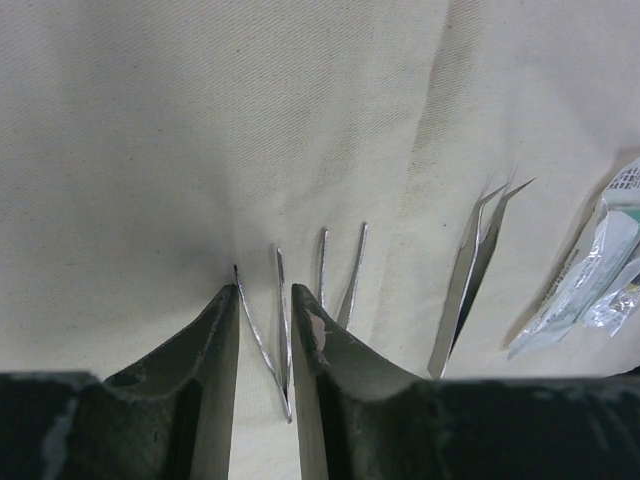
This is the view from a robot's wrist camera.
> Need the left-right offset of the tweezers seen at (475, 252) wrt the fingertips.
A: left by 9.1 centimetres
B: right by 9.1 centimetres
B: right by 9.1 centimetres
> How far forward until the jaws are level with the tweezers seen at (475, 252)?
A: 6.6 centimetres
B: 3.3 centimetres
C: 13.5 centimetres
B: 3.3 centimetres
